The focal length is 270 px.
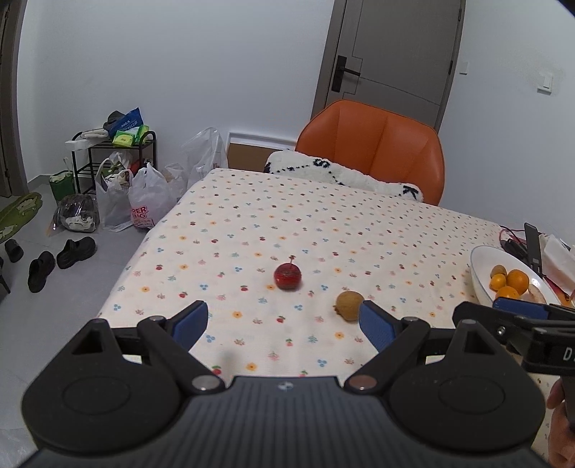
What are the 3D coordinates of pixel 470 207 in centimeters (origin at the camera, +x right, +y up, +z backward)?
(100.8, 18.7, -120.7)

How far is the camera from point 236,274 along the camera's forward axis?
0.262 metres

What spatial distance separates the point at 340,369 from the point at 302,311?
0.214ft

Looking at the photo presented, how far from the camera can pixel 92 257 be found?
1191 millimetres

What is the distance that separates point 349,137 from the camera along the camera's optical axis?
80.2 cm

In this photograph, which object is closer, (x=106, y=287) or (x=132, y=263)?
(x=132, y=263)

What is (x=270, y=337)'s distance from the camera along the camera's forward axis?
207 millimetres

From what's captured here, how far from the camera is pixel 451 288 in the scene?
0.296 meters

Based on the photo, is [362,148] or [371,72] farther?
[371,72]

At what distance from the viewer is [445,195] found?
1.445 meters

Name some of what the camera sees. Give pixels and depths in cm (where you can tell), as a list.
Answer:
- brown kiwi [349,305]: 23.1 cm
- white plate [479,266]
- orange chair [374,151]: 80.7 cm
- black rack [91,162]: 157.8 cm
- stem [291,260]
- white cushion [341,174]: 74.7 cm

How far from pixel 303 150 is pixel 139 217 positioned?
1.019 metres

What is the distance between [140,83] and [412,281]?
1877 millimetres

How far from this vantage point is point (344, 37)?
4.034 ft

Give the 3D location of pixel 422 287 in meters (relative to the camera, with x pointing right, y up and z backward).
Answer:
(0.162, -0.055, -0.287)

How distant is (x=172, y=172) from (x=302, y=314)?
1.525 m

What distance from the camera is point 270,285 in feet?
0.843

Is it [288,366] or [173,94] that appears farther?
[173,94]
